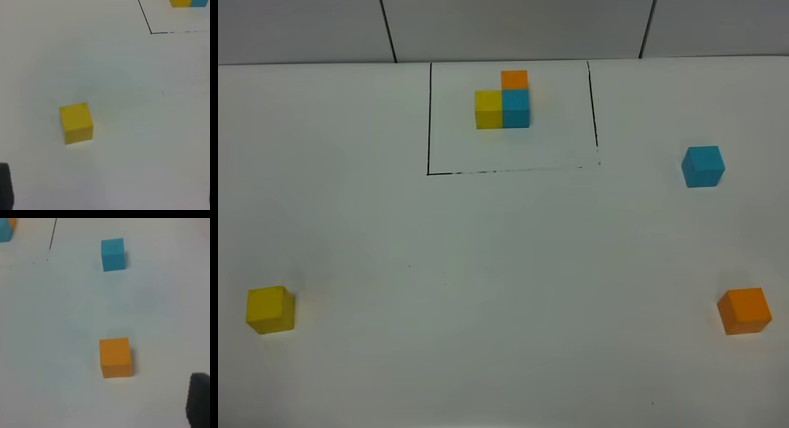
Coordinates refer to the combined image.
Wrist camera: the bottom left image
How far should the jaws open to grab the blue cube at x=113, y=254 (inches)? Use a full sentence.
The true width of the blue cube at x=113, y=254 is 1.6 in.
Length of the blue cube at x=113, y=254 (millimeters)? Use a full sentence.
End to end, the blue cube at x=113, y=254 spans about 56 mm.
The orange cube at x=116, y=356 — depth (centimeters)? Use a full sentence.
The distance between the lens and the orange cube at x=116, y=356 is 35.4 cm.
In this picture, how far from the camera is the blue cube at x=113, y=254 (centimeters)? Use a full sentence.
The distance between the lens and the blue cube at x=113, y=254 is 46.8 cm.
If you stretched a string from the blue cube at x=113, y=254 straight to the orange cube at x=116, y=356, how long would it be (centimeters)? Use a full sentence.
The vector from the blue cube at x=113, y=254 to the orange cube at x=116, y=356 has a length of 20.0 cm.
